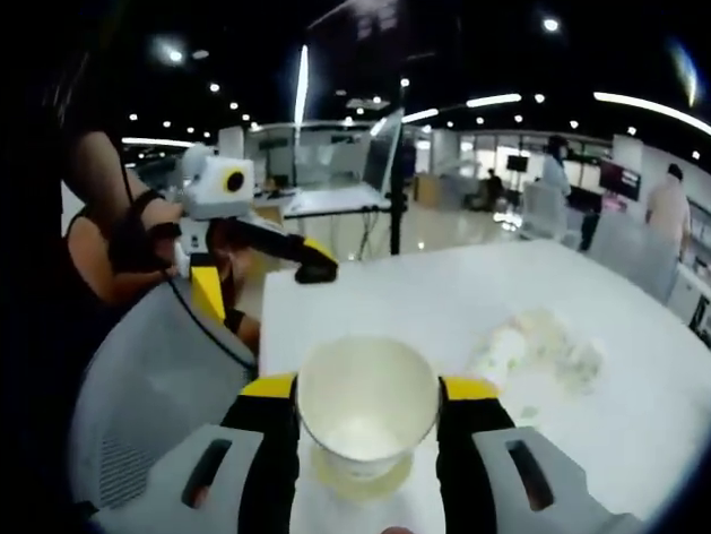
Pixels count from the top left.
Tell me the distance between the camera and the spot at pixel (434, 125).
501.5 centimeters
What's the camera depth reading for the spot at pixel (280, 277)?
55.0 centimeters
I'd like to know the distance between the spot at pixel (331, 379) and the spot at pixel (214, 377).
21.1 centimeters
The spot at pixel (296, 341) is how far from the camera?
35.5 centimeters
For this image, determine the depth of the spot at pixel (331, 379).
10.2 centimeters
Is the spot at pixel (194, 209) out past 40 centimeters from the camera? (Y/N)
N
